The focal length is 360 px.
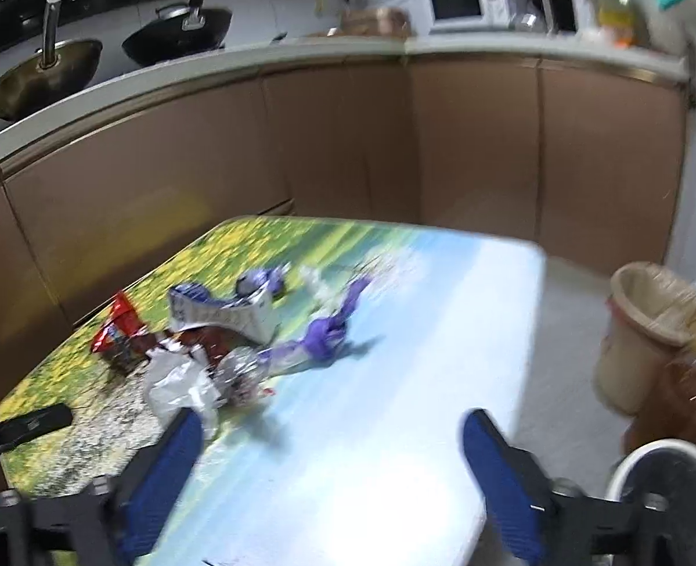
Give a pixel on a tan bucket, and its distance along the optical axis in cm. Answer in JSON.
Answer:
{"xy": [639, 343], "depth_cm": 54.2}

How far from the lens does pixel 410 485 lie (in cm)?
20.6

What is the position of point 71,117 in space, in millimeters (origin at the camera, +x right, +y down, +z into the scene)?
(-449, -291, 415)

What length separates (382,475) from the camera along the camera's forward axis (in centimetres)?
21.6

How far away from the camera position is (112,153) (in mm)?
501

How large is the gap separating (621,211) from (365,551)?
1099 millimetres

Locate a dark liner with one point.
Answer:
(679,507)

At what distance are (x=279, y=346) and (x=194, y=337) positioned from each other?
10.3 centimetres

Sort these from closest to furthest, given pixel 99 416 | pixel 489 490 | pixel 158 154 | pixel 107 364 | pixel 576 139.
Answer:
1. pixel 489 490
2. pixel 99 416
3. pixel 107 364
4. pixel 158 154
5. pixel 576 139

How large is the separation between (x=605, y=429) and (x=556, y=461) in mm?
162

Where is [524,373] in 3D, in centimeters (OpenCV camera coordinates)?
(14.8, 7.3, 26.7)

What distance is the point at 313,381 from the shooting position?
0.989ft

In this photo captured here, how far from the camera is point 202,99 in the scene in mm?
603

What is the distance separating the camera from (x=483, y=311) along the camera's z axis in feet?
1.122

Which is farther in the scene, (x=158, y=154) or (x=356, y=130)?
(x=356, y=130)

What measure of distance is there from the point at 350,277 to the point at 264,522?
296 millimetres

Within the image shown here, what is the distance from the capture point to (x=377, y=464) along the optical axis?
0.736 feet

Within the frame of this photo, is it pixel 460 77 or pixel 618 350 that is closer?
pixel 618 350

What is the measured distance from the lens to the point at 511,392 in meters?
0.255
